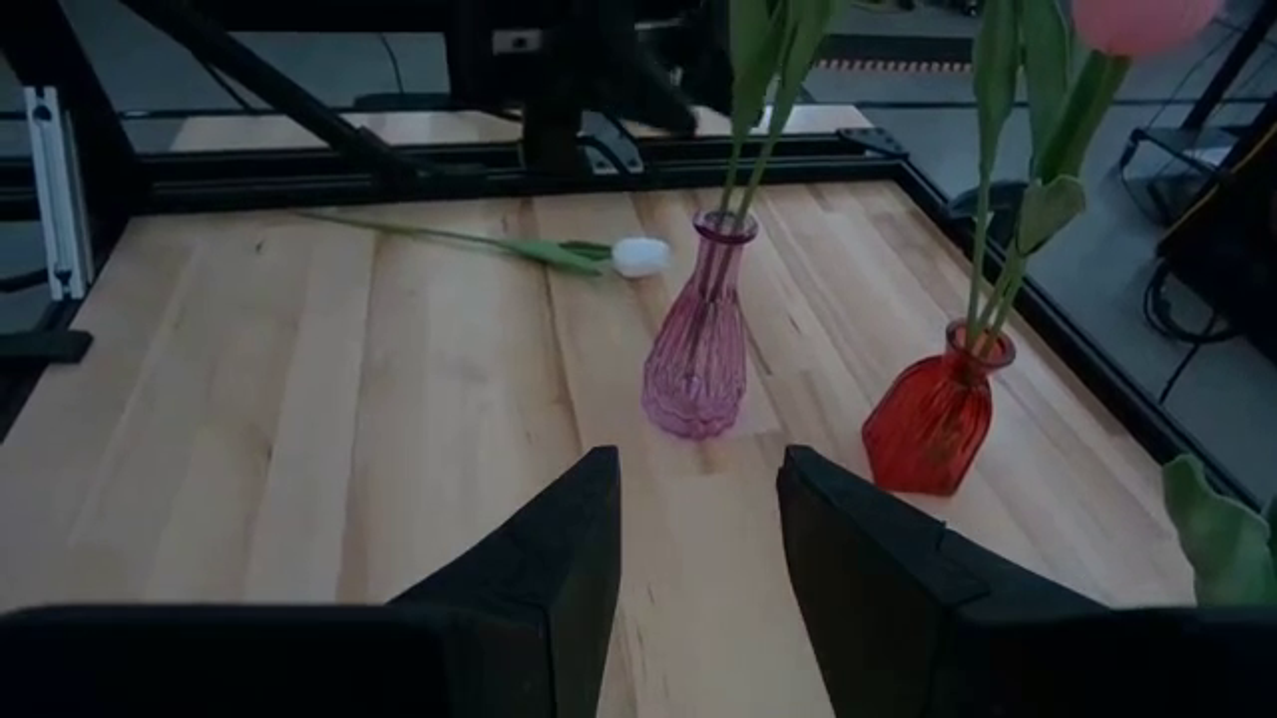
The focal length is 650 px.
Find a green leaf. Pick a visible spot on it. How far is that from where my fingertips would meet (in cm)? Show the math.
Where the fingertips would meet: pixel (707, 471), depth: about 10.9 cm
Green leaf: pixel (1052, 202), depth: about 22.2 cm
Ahead = object depth - fingertip depth = 22.2 - 10.9 = 11.3 cm
Right of the fingertips: about 13.0 cm
Down from the fingertips: about -7.4 cm
Total distance = sqrt(ahead^2 + right^2 + down^2) = sqrt(11.3^2 + 13.0^2 + (-7.4)^2) = 18.7 cm
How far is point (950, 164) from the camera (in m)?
2.556
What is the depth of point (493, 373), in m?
0.440
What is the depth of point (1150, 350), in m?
1.849
